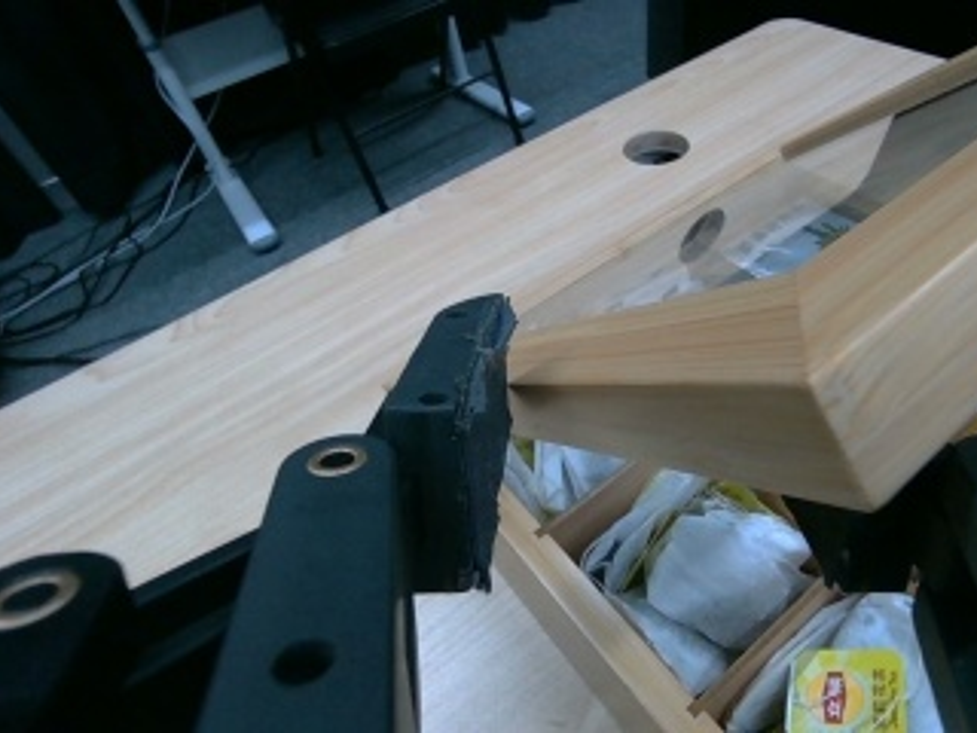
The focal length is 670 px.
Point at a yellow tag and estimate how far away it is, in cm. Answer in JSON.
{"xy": [847, 679], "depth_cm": 18.3}
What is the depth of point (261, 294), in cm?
43.4
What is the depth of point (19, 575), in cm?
6.0
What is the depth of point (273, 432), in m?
0.352
